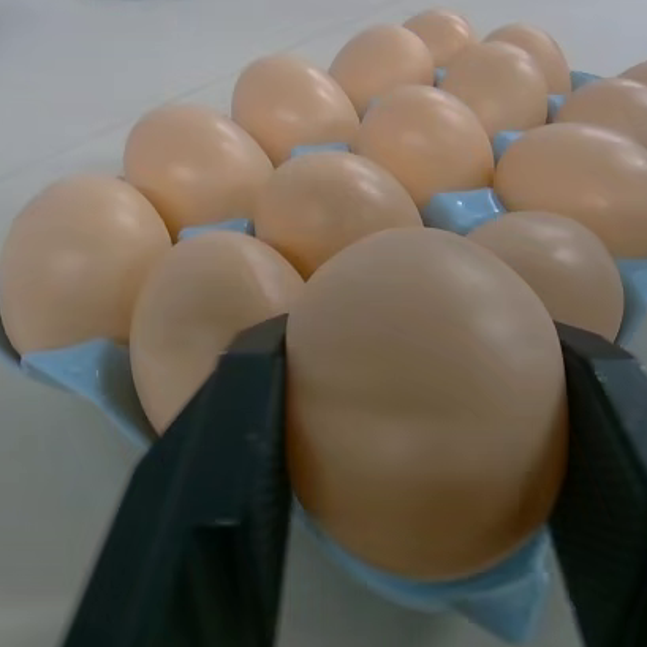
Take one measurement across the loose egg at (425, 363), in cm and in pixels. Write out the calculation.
Physical span ≈ 4.6 cm
Endpoints: (423, 229), (430, 577)
Apparent span = √((430 − 423)² + (577 − 229)²) = 348 px
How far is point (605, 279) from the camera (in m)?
0.142
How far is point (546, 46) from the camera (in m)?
0.242
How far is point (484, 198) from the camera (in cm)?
16.6
